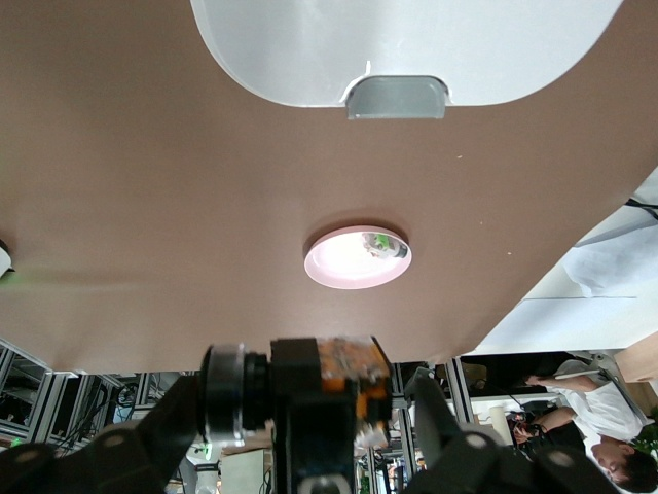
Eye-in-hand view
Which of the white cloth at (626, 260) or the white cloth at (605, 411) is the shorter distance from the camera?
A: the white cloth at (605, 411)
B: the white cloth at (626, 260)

B: the white cloth at (626, 260)

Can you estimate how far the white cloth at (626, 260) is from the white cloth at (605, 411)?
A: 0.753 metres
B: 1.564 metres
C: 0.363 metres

B: 1.564 metres

